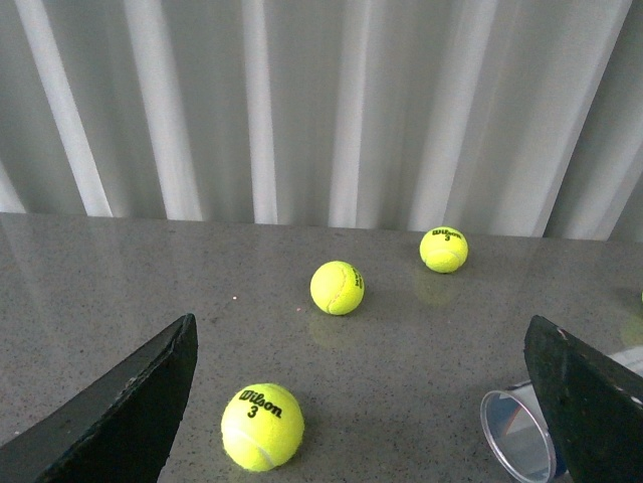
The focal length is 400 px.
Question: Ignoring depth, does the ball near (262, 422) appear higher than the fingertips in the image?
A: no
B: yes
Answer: A

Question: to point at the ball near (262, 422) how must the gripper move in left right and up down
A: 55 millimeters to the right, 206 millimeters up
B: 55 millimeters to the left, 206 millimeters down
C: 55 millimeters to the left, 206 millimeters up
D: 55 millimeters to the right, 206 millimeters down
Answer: B

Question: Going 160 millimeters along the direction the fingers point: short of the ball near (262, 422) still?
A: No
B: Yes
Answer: A

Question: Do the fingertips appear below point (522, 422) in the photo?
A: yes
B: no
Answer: B

